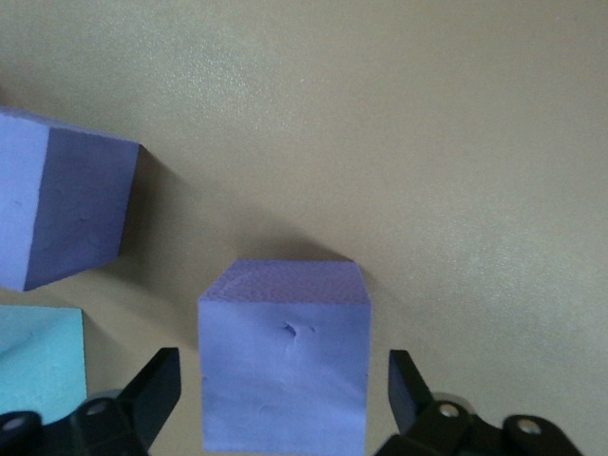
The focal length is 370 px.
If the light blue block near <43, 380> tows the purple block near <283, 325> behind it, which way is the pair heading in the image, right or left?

Left.

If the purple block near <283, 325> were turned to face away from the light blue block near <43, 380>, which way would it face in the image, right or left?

Right.

